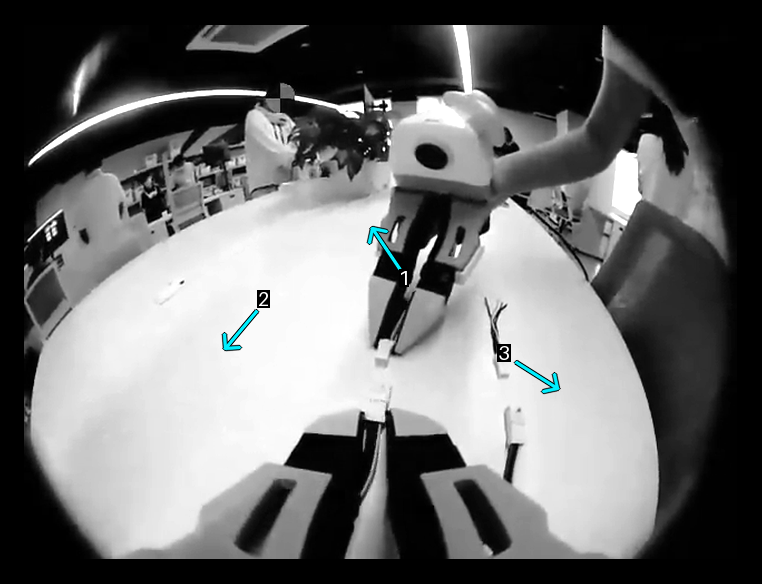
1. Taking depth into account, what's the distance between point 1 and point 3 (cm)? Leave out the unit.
36.2
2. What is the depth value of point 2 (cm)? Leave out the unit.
16.5
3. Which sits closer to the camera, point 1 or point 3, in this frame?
point 3
